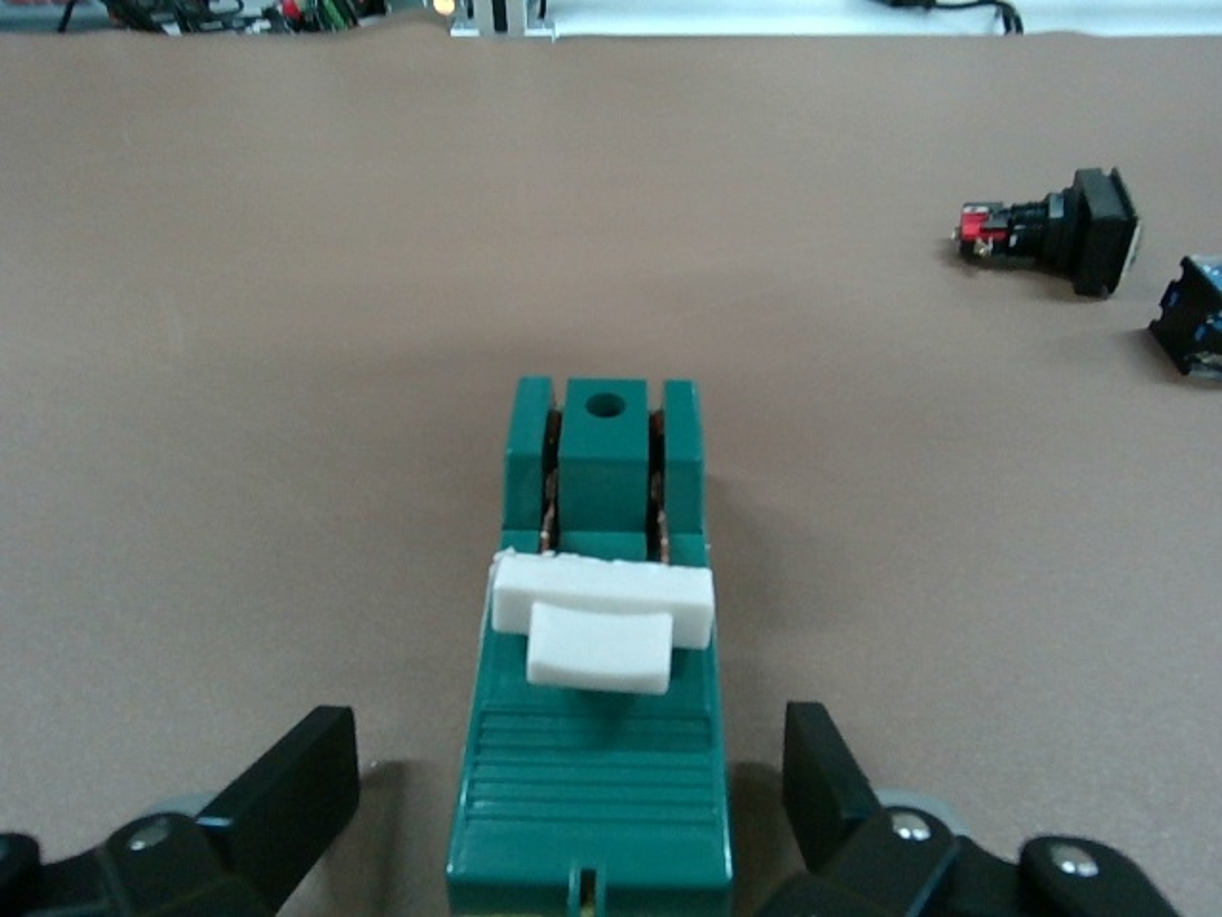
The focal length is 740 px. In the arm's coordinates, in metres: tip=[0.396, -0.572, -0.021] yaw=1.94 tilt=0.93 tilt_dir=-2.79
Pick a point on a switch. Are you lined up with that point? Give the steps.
Switch: pixel (600, 755)
Spot straight below the gripper: (570, 746)
Gap right in the image: about 0.007 m
Gap up in the image: about -0.025 m
Image right, in the arm's axes = (cos(yaw), sin(yaw)) = (cos(1.94), sin(1.94)) = (-0.361, 0.933)
Image up, in the arm's axes = (-sin(yaw), cos(yaw)) = (-0.933, -0.361)
Move = gap right * image right + gap up * image up = 0.007 * (-0.361, 0.933) + (-0.025) * (-0.933, -0.361) = (0.021, 0.016) m
New position = tip + move = (0.396, -0.572) + (0.021, 0.016) = (0.417, -0.556) m
Distance to move = sqrt(0.021^2 + 0.016^2) = 0.026 m
Lined up (within 0.02 m)? 0.026 >= 0.02, so no
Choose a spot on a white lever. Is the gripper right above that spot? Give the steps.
White lever: pixel (602, 619)
Spot straight below the gripper: (570, 746)
Gap right in the image: about 0.008 m
Gap up in the image: about -0.008 m, ignoring height (the point only appears above the landing spot because of the viewpoint)
Image right, in the arm's axes = (cos(yaw), sin(yaw)) = (cos(1.94), sin(1.94)) = (-0.361, 0.933)
Image up, in the arm's axes = (-sin(yaw), cos(yaw)) = (-0.933, -0.361)
Move = gap right * image right + gap up * image up = 0.008 * (-0.361, 0.933) + (-0.008) * (-0.933, -0.361) = (0.005, 0.010) m
New position = tip + move = (0.396, -0.572) + (0.005, 0.010) = (0.401, -0.562) m
Distance to move = sqrt(0.005^2 + 0.010^2) = 0.011 m
Lined up (within 0.02 m)? 0.011 < 0.02, so yes
